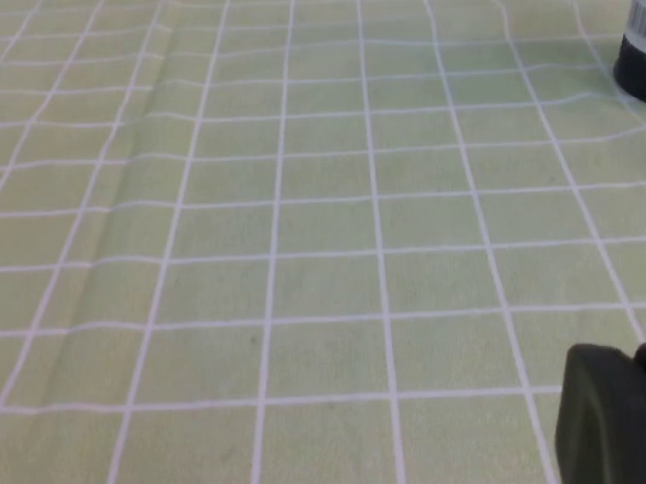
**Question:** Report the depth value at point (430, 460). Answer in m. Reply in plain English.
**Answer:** 0.246 meters.

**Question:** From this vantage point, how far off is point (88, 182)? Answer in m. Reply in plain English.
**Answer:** The camera is 0.382 meters from point (88, 182).

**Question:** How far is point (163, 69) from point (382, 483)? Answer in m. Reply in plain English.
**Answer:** Approximately 0.321 meters.

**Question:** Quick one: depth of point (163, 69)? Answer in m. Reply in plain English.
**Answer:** I'd say 0.470 meters.

